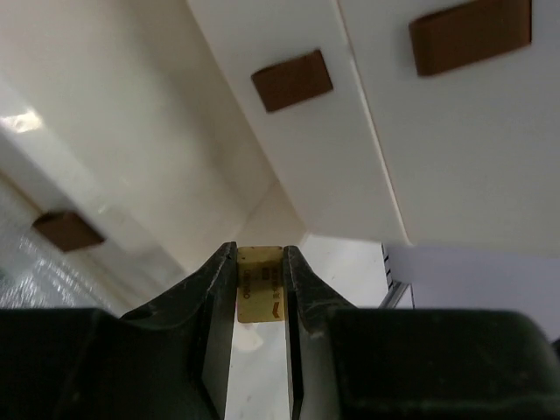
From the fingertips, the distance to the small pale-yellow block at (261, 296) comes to 0.7 inches.
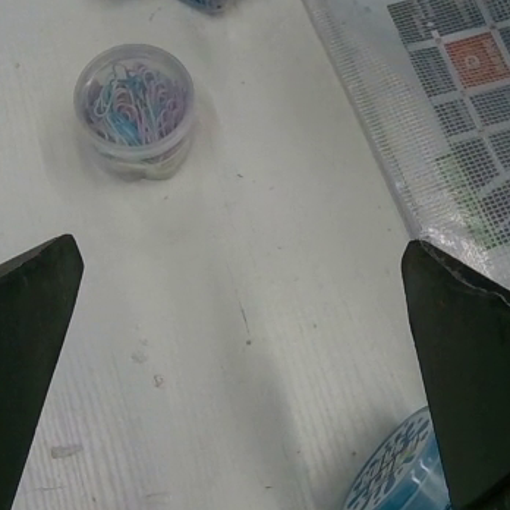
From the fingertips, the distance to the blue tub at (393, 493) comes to 5.1 inches.
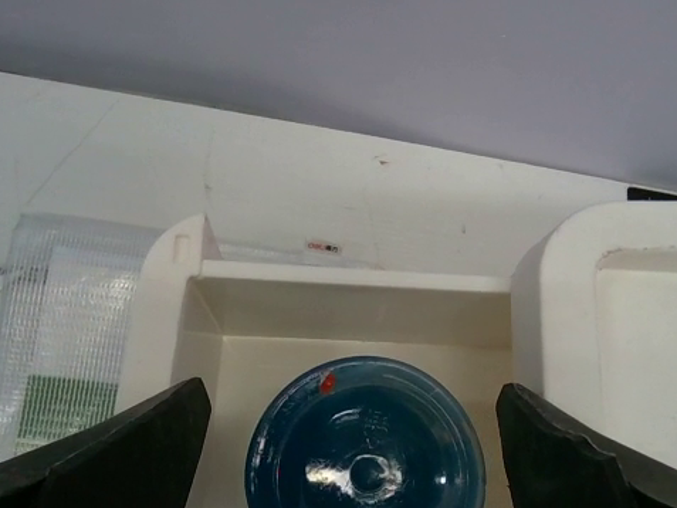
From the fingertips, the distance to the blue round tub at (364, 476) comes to 0.8 inches.
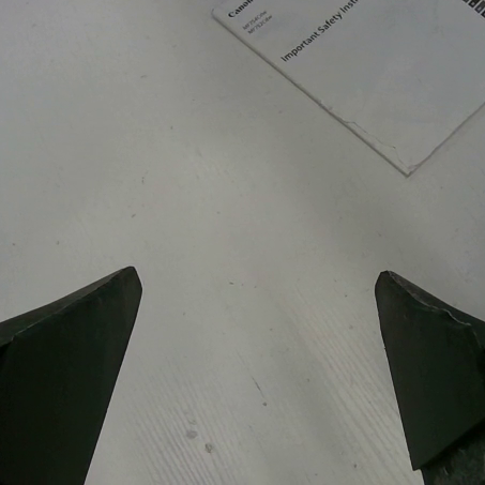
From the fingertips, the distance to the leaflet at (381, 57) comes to 12.6 inches.
